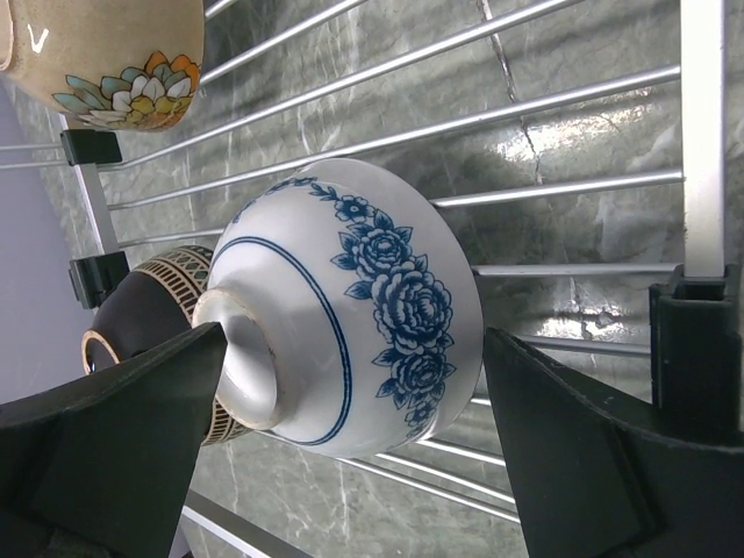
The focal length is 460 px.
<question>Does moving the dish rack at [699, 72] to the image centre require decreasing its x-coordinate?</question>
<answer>Yes</answer>
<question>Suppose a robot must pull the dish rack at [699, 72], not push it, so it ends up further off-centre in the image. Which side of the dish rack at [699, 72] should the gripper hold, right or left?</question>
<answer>Right</answer>
